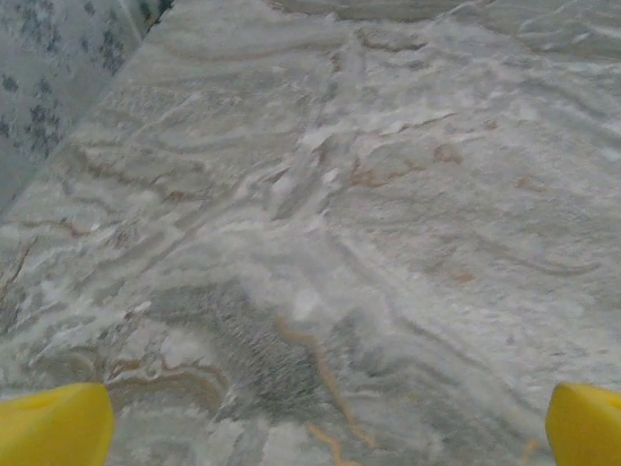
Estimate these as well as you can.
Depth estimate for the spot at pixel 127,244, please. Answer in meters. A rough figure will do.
0.22 meters

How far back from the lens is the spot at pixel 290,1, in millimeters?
355 millimeters

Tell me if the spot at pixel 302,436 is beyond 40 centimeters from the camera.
no

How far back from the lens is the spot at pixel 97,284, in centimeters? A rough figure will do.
20 centimeters

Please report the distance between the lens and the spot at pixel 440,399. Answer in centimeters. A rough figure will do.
15 centimeters

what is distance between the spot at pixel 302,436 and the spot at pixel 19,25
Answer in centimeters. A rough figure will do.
36 centimeters

